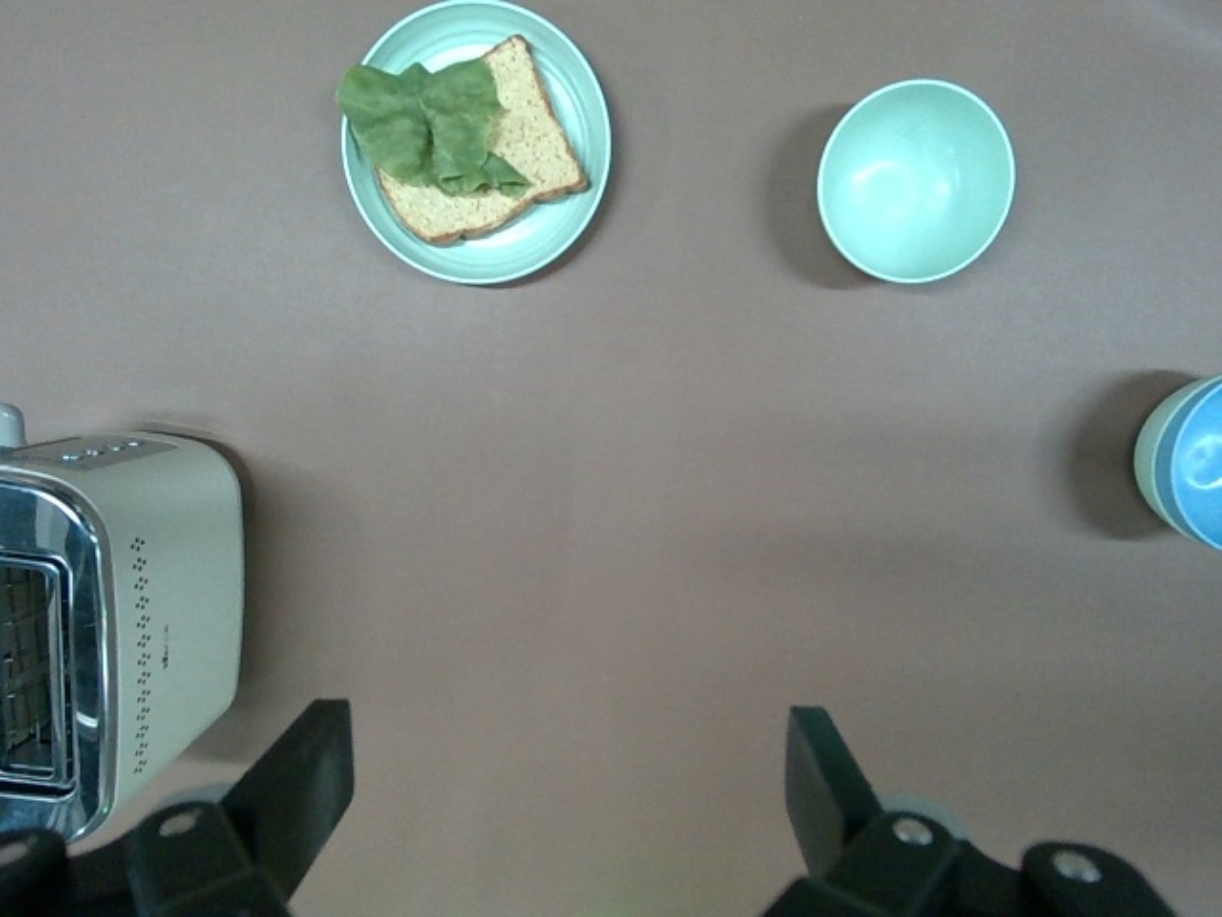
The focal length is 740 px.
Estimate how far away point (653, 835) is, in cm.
65.2
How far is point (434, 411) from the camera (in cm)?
59.8
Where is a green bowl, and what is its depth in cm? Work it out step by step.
Location: (919, 161)
Opposite edges: (849, 114), (984, 249)
Span in pixels = sqrt((984 - 849)**2 + (249 - 114)**2) = 191 px
Actual span ~ 13.3 cm
Depth = focal length * actual span / span in pixels = 740 * 13.3 / 191 = 51.5 cm
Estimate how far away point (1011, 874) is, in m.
0.102
